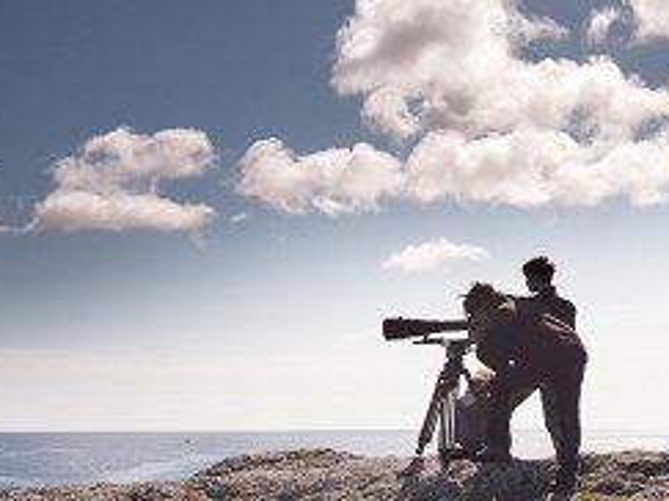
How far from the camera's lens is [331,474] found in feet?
86.8

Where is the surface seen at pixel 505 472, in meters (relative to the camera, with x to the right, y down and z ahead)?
(4.31, 5.53, 23.38)

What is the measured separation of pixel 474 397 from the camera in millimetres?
27601

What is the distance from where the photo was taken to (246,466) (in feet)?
111

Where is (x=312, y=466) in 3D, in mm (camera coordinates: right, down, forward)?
(-505, 6968, 31222)

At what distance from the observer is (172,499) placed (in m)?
27.4

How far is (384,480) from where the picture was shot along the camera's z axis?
2444 centimetres

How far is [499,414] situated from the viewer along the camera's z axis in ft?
81.1

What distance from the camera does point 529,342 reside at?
77.2 ft

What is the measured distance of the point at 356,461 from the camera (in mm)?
30015

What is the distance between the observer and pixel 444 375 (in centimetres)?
2642
